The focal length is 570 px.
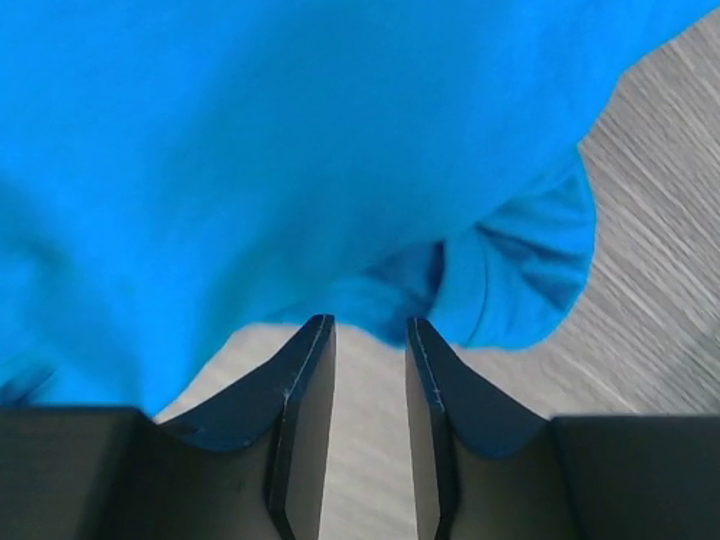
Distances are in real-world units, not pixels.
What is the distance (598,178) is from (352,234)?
0.089 meters

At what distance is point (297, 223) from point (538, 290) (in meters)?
0.083

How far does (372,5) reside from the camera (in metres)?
0.120

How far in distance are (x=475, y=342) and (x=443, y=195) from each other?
53 mm

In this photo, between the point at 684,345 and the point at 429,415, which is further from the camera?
the point at 684,345

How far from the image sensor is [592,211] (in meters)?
0.173

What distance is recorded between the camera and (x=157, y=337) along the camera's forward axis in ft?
0.491

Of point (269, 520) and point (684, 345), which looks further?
point (684, 345)

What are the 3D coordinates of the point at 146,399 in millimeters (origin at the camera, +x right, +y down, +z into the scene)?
(-59, 36, 157)

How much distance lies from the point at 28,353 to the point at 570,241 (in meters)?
0.158

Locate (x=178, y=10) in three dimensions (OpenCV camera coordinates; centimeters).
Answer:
(-3.6, -5.1, 11.2)

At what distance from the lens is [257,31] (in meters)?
0.116

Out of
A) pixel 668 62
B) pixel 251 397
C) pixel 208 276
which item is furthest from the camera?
pixel 668 62

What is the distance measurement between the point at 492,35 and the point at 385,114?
0.031m

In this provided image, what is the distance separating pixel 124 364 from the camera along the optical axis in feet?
0.496

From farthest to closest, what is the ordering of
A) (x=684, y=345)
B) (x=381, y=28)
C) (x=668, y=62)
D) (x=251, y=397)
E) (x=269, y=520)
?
(x=684, y=345)
(x=668, y=62)
(x=381, y=28)
(x=251, y=397)
(x=269, y=520)

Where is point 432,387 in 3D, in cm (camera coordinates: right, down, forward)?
(1.2, 2.0, 9.5)

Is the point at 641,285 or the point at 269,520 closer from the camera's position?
the point at 269,520

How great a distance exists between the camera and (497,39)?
12.8 cm

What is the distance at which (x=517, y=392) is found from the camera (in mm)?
209

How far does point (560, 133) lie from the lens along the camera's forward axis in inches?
5.62

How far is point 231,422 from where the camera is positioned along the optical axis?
7.9cm

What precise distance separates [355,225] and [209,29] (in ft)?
0.184
